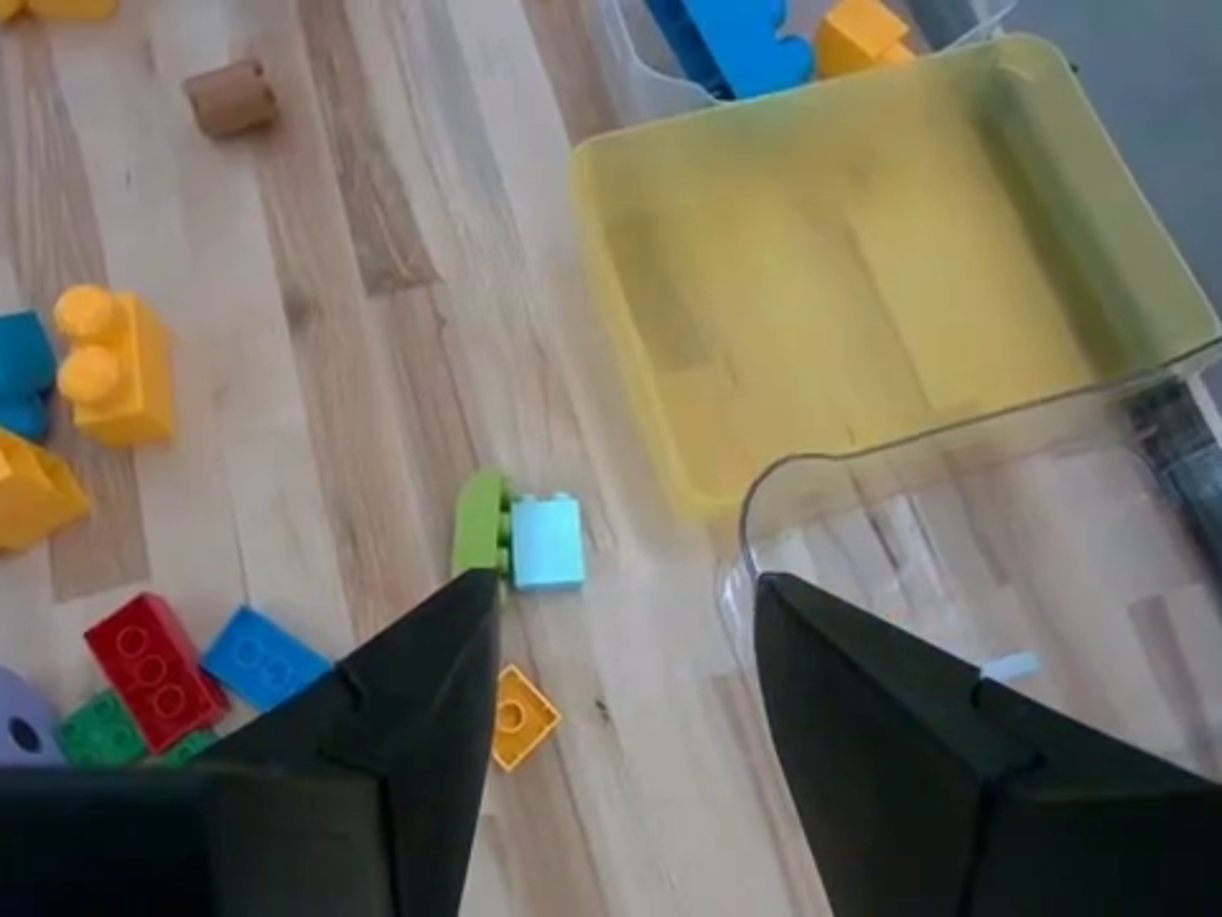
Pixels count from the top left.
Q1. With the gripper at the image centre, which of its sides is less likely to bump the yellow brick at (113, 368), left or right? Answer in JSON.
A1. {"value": "right"}

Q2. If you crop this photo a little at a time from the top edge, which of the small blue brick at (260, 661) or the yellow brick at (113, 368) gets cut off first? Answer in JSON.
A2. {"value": "the yellow brick"}

